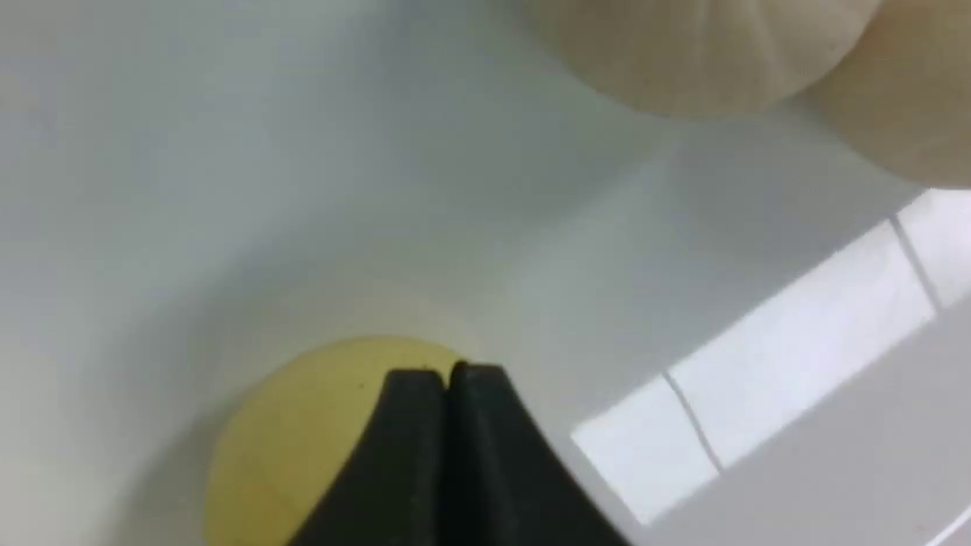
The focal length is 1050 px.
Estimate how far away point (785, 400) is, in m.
0.194
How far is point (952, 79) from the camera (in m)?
0.148
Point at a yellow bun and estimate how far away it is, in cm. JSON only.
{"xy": [297, 447], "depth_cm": 15.7}
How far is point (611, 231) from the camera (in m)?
0.181
